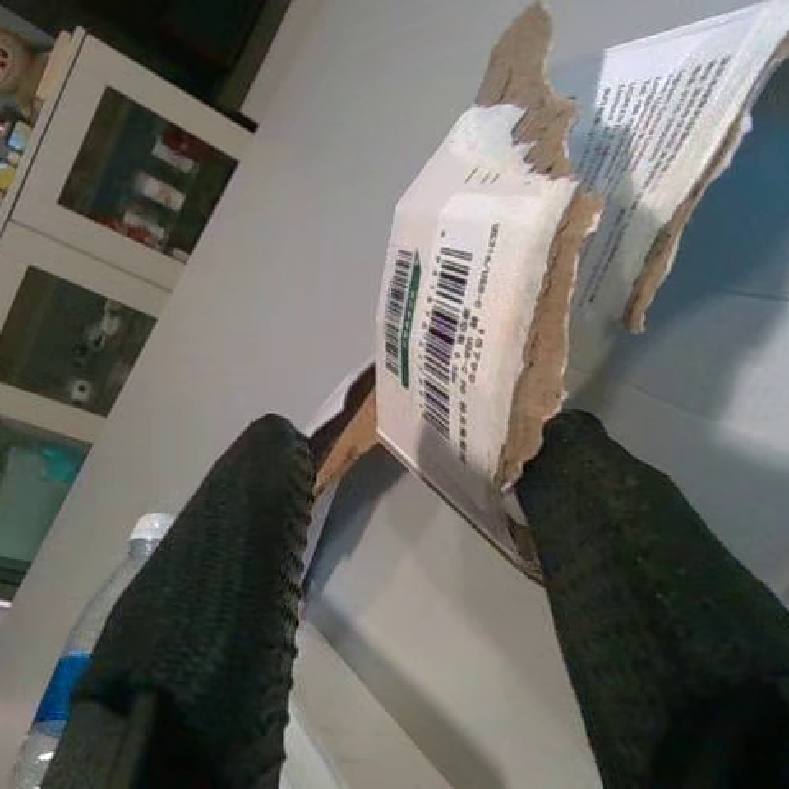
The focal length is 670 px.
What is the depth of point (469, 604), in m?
0.153
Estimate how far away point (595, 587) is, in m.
0.068
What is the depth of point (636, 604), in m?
0.063
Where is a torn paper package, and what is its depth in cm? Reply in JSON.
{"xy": [498, 217], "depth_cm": 10.1}
